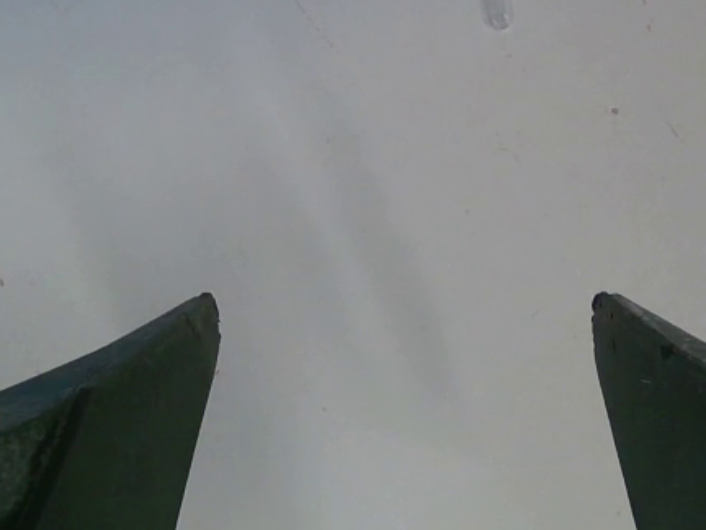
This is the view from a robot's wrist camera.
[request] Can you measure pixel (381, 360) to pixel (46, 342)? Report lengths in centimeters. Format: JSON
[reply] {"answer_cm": 16.5}
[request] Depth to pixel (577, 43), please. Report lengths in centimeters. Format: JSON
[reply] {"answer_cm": 35.1}
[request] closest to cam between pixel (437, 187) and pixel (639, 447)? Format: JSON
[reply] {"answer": "pixel (639, 447)"}
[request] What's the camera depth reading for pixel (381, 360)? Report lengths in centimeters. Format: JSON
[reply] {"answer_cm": 32.8}
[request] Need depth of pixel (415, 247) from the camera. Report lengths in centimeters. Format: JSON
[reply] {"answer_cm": 33.6}
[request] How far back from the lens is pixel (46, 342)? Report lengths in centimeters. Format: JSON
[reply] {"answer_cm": 32.8}
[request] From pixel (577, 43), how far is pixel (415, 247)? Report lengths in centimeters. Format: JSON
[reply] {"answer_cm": 15.2}
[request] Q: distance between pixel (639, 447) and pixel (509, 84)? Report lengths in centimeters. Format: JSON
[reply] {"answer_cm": 26.9}
